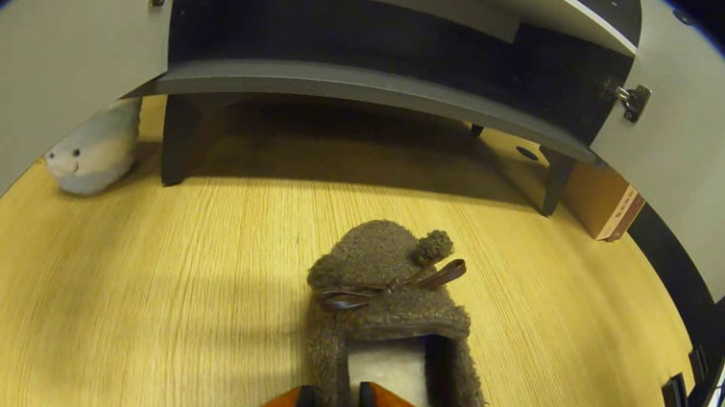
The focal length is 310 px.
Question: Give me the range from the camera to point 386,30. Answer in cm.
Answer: 40.9 cm

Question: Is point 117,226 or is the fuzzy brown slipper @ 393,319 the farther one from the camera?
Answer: point 117,226

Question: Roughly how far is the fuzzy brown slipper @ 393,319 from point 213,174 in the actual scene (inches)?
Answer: 10.9 in

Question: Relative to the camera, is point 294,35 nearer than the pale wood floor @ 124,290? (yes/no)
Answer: no

